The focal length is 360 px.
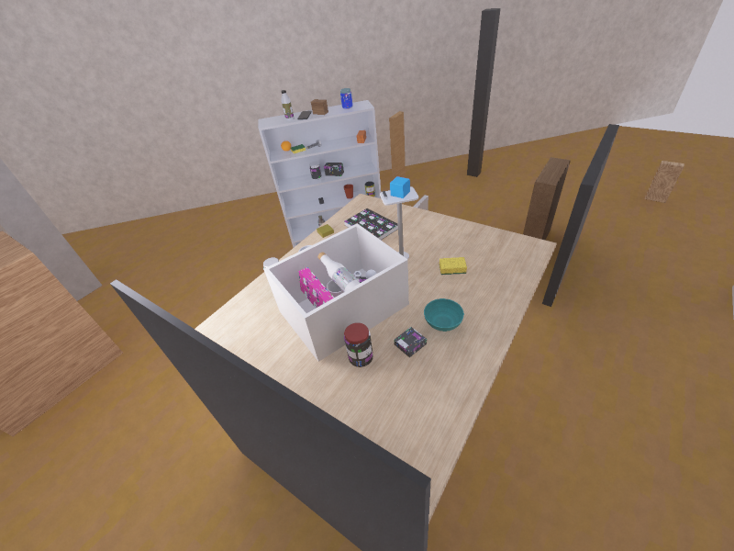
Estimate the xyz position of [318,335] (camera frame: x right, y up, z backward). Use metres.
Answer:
(-0.153, -0.191, -1.153)

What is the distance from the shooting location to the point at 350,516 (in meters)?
1.177

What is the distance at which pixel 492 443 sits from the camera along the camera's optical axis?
182.2 cm

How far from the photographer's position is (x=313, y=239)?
1753mm

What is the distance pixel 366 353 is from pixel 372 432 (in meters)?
0.231

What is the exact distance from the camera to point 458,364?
1.162 m

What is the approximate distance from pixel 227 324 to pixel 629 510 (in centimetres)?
186.0

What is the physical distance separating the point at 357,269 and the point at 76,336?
1.903 meters

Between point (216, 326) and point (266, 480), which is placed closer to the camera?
point (216, 326)

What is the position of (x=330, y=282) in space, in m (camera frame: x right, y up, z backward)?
(-0.140, -0.027, -1.401)

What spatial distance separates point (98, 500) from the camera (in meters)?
1.800

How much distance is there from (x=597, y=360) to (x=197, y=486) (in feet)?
7.440

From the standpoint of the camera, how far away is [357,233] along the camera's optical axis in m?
1.430

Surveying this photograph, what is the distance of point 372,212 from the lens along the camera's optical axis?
6.016ft

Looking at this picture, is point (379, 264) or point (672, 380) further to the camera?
point (672, 380)

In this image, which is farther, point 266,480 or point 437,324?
point 266,480

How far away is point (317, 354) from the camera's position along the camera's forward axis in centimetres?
119.7
